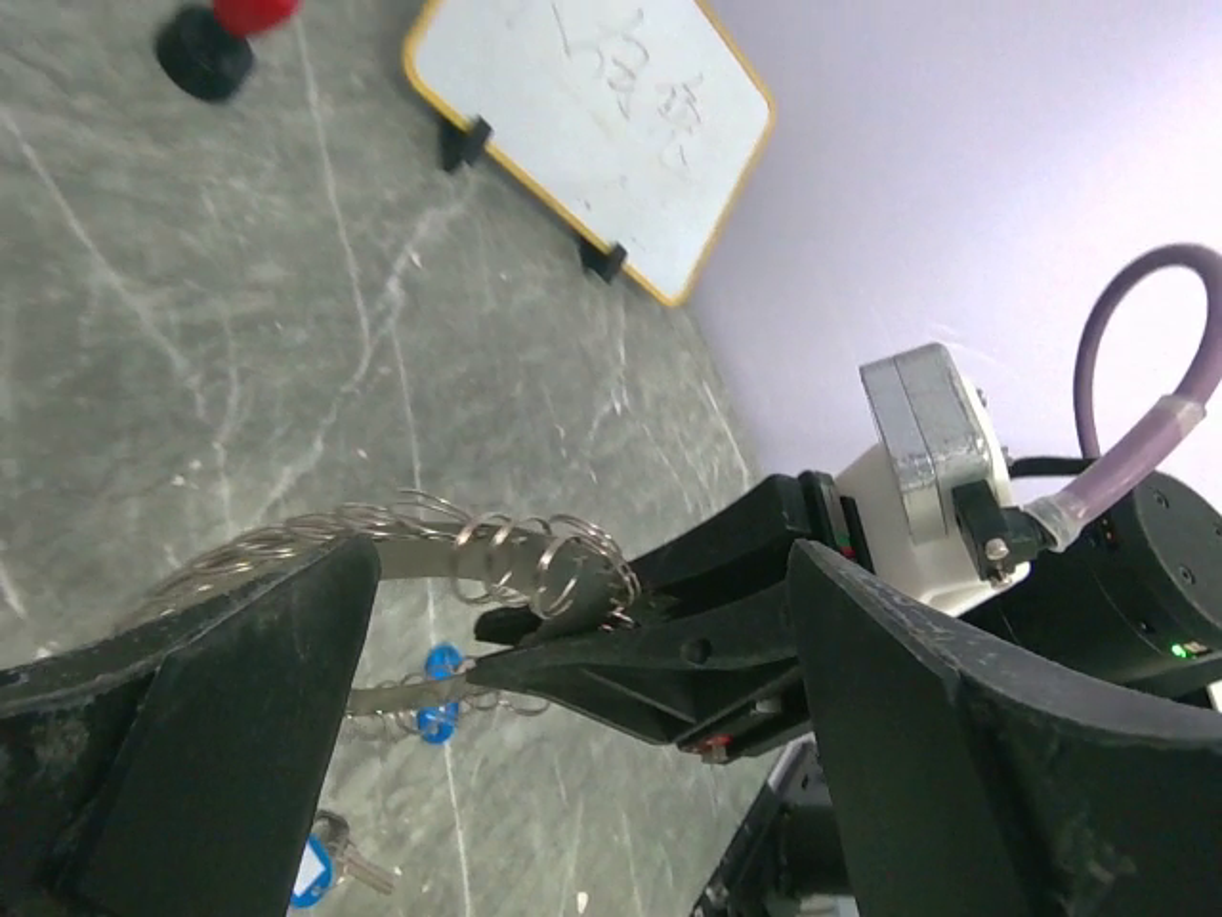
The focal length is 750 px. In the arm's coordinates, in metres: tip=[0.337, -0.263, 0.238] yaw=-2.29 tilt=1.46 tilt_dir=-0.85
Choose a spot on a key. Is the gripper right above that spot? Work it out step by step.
Key: pixel (333, 830)
Going straight down, the gripper lands at: (157, 711)
Offset right in the picture ≈ 0.084 m
Offset up in the picture ≈ -0.035 m
Picture right, in the arm's axes = (cos(yaw), sin(yaw)) = (cos(-2.29), sin(-2.29)) = (-0.659, -0.752)
Picture up, in the arm's axes = (-sin(yaw), cos(yaw)) = (0.752, -0.659)
Move = offset right × picture right + offset up × picture up = 0.084 × (-0.659, -0.752) + (-0.035) × (0.752, -0.659) = (-0.082, -0.040) m
Goal = tip + move = (0.337, -0.263) + (-0.082, -0.040) = (0.255, -0.303) m
Length of the move = √((-0.082)² + (-0.040)²) = 0.091 m
Lined up (within 0.02 m)? 0.091 ≥ 0.02, so no
